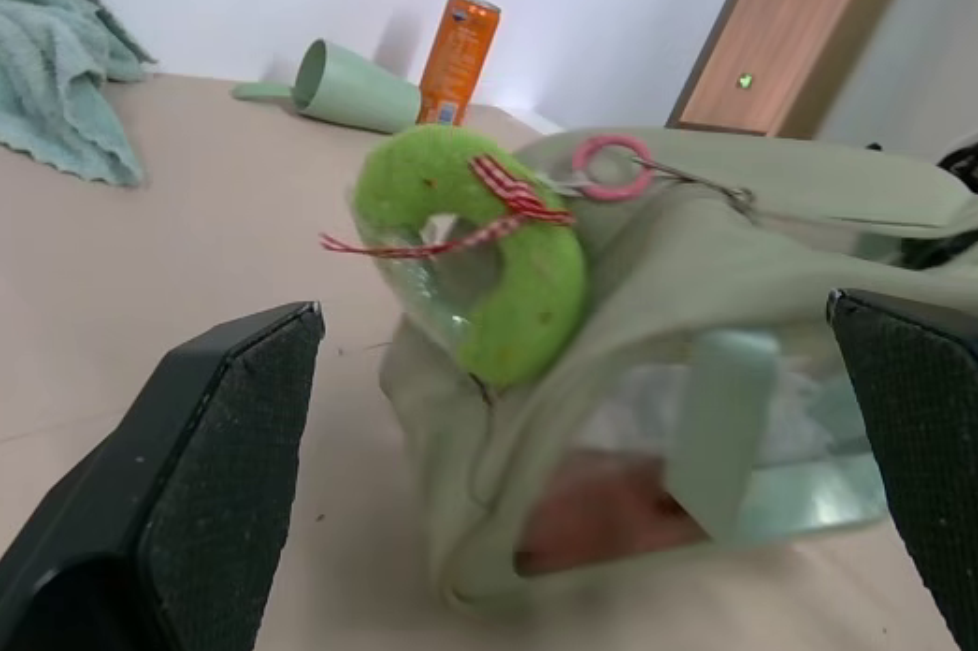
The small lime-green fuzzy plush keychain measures 0.049 meters across.
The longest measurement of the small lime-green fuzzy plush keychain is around 0.070 meters.
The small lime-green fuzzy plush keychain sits 0.187 meters from the camera.
